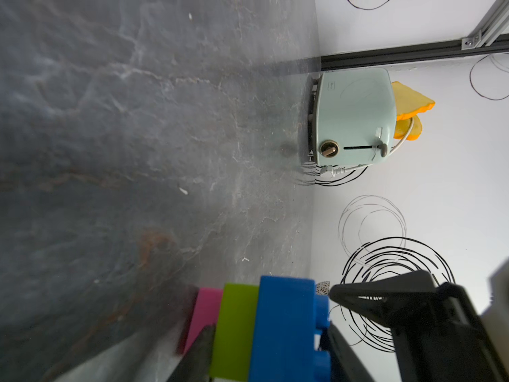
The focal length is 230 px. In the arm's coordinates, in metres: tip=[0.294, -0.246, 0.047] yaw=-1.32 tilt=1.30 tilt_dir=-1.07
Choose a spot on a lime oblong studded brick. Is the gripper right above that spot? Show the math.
Lime oblong studded brick: pixel (236, 318)
Going straight down, the gripper lands at: (183, 315)
Error right in the image ≈ -0.012 m, after correcting for the viewing angle (in raw pixels, the point is right of the landing spot)
Error up in the image ≈ 0.014 m
Image right, in the arm's axes = (cos(yaw), sin(yaw)) = (cos(-1.32), sin(-1.32)) = (0.248, -0.969)
Image up, in the arm's axes = (-sin(yaw), cos(yaw)) = (0.969, 0.248)
Move = error right · image right + error up · image up = -0.012 · (0.248, -0.969) + 0.014 · (0.969, 0.248) = (0.011, 0.015) m
New position = tip + move = (0.294, -0.246) + (0.011, 0.015) = (0.305, -0.231) m
Distance to move = √(0.011² + 0.015²) = 0.019 m
Lined up (within 0.02 m)? 0.019 < 0.02, so yes
